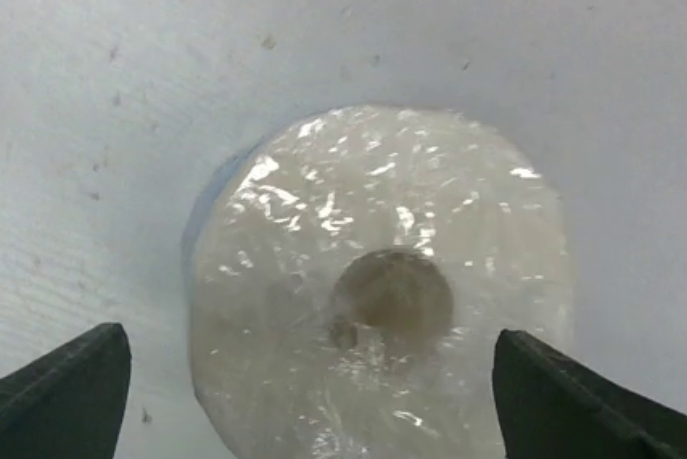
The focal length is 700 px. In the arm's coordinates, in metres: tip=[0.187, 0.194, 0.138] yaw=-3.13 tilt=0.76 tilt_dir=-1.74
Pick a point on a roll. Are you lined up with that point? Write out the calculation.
Roll: at (372, 243)
Going straight down, the gripper lands at: (291, 310)
Offset right in the image ≈ 0.021 m
Offset up in the image ≈ 0.016 m
Image right, in the arm's axes = (cos(yaw), sin(yaw)) = (cos(-3.13), sin(-3.13)) = (-1.000, -0.012)
Image up, in the arm's axes = (-sin(yaw), cos(yaw)) = (0.012, -1.000)
Move = offset right × image right + offset up × image up = 0.021 × (-1.000, -0.012) + 0.016 × (0.012, -1.000) = (-0.021, -0.016) m
Goal = tip + move = (0.187, 0.194) + (-0.021, -0.016) = (0.166, 0.178) m
Length of the move = √((-0.021)² + (-0.016)²) = 0.026 m
Lined up (within 0.02 m)? 0.026 ≥ 0.02, so no
